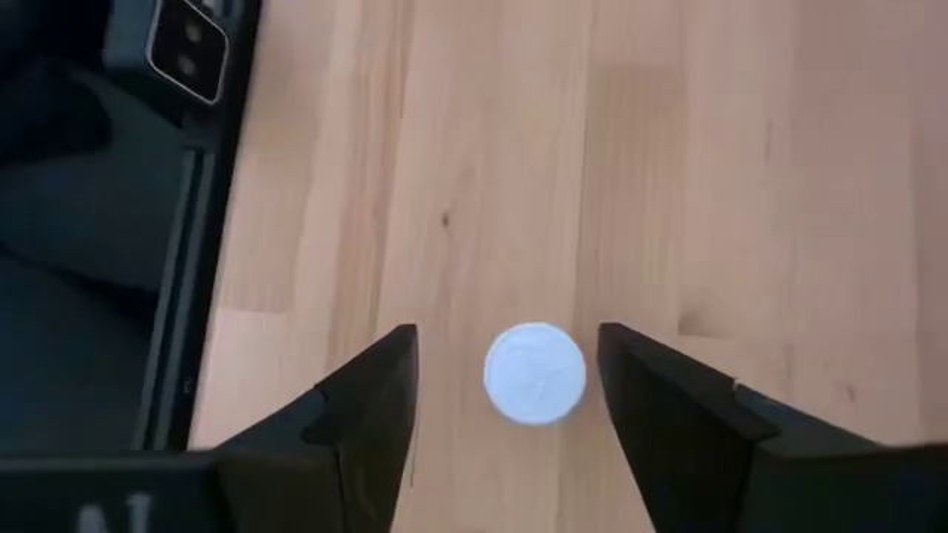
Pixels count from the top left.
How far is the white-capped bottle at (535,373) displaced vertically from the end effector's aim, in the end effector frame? down by 3.1 cm
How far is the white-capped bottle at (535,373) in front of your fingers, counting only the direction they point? 3.7 cm
